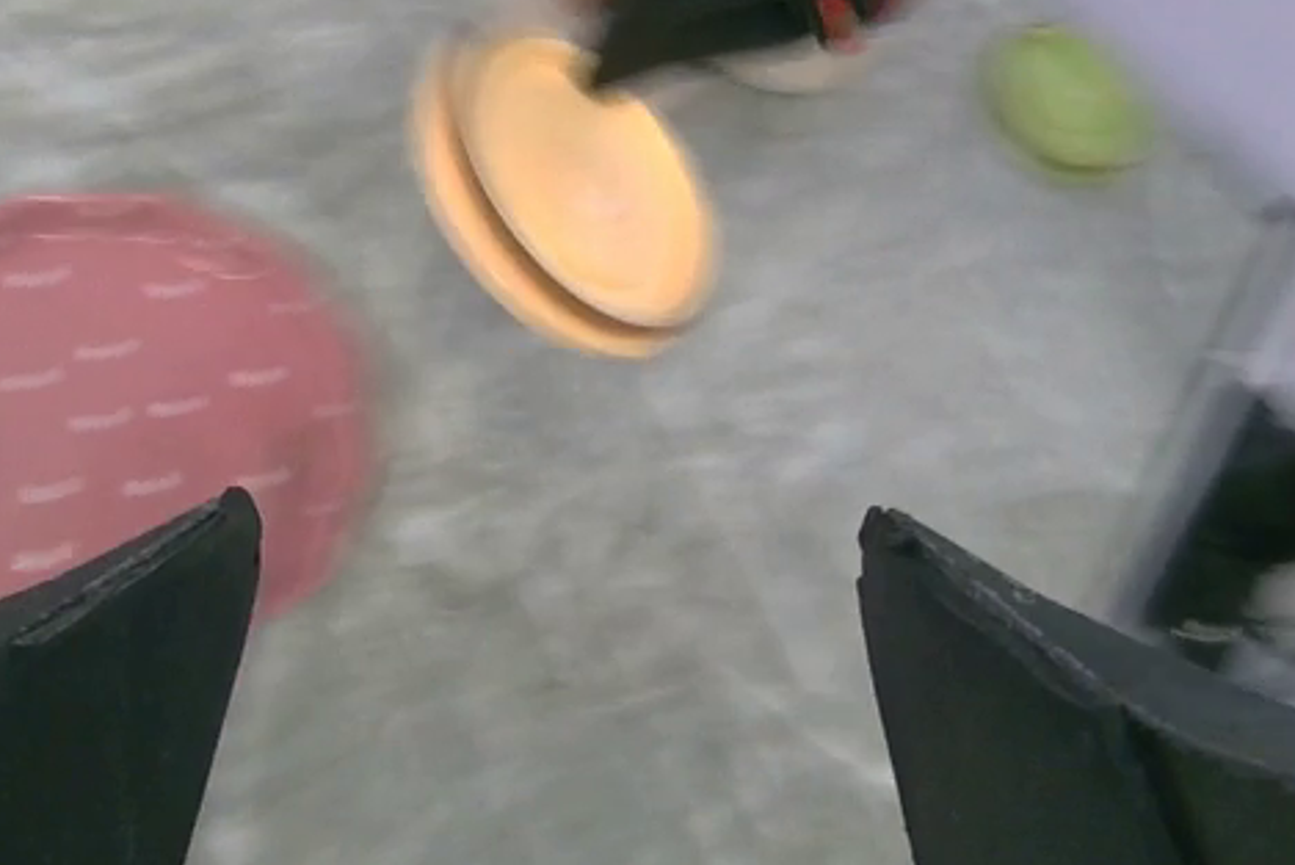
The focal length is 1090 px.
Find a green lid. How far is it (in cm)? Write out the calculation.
Position in the image: (1064, 103)
Opposite edges: (1003, 40), (1127, 165)
Size in the image = √((1127 − 1003)² + (165 − 40)²) = 176 px
Actual size ≈ 11.2 cm
Depth = focal length × actual size / size in the image = 1090 × 11.2 / 176 = 69.4 cm
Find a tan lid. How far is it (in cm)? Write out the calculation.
Position in the image: (586, 178)
Opposite edges: (485, 52), (694, 313)
Size in the image = √((694 − 485)² + (313 − 52)²) = 334 px
Actual size ≈ 10.9 cm
Depth = focal length × actual size / size in the image = 1090 × 10.9 / 334 = 35.6 cm
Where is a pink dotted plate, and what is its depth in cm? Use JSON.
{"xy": [70, 366], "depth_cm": 42.0}
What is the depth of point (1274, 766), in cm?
6.7
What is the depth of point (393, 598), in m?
0.445
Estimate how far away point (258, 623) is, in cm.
40.1
